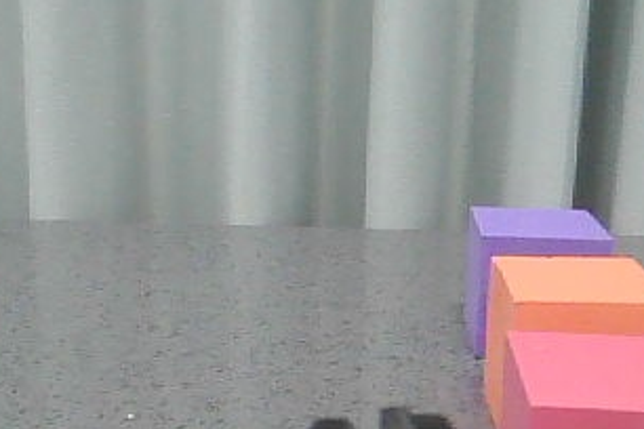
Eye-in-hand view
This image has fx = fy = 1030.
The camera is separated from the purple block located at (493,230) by nineteen inches.
